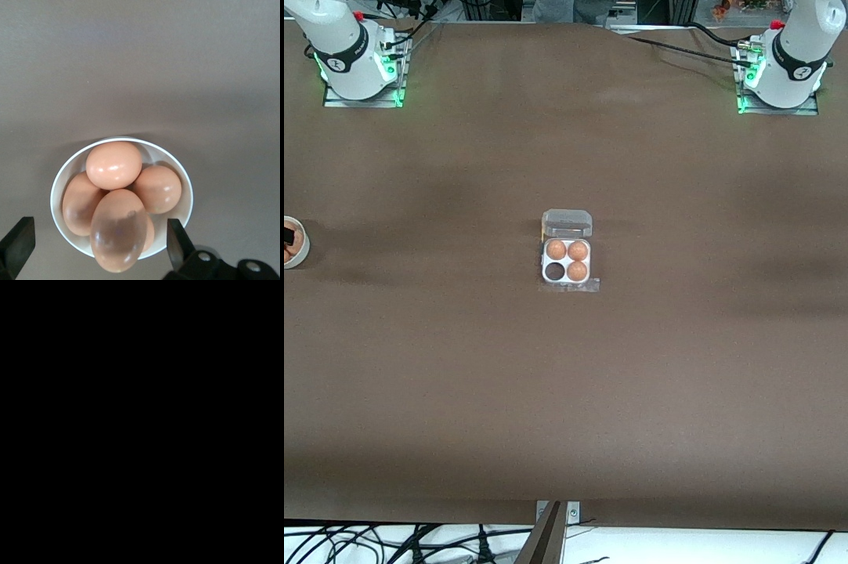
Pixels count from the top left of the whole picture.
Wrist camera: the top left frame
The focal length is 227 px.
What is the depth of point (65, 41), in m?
0.191
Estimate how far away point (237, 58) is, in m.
0.199
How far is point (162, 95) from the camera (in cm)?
20.7
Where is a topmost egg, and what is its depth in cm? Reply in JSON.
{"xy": [119, 230], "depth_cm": 15.8}
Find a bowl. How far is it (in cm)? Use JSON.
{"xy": [55, 192], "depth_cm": 18.7}
